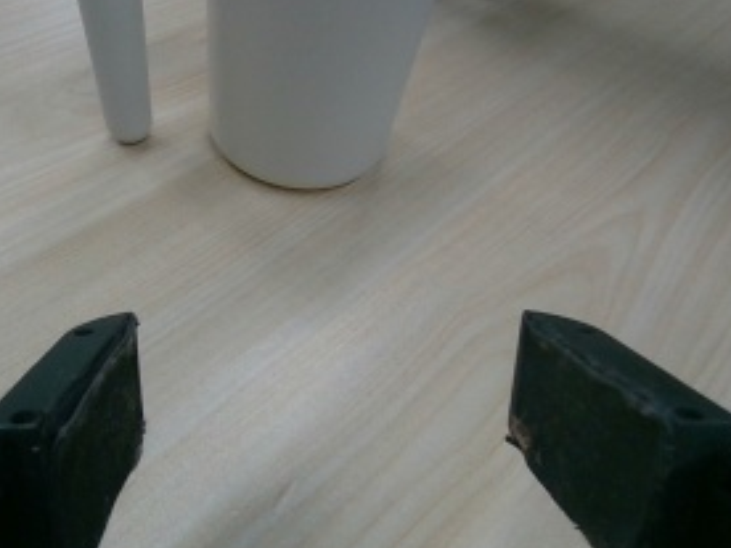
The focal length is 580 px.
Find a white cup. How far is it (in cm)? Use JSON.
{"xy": [313, 48], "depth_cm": 16.9}
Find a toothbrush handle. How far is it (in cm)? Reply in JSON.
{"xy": [112, 35], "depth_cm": 18.1}
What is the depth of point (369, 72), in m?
0.179
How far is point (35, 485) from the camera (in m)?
0.065
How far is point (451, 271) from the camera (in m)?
0.197
